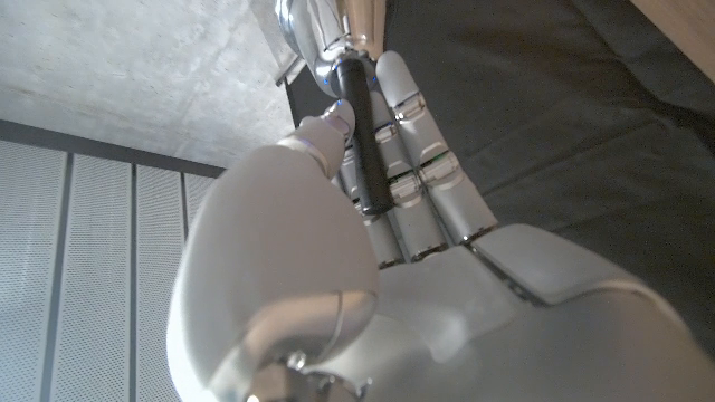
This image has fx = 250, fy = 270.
Input: The spot at pixel 288,91 and the spot at pixel 554,191: which of them is farther from the lens?
Output: spot at pixel 288,91
Input: The spot at pixel 642,134 and the spot at pixel 149,251: which of them is farther from the lens?
Output: spot at pixel 149,251
Input: The spot at pixel 191,162 and the spot at pixel 198,114: which of them is farther from the lens?
Output: spot at pixel 191,162
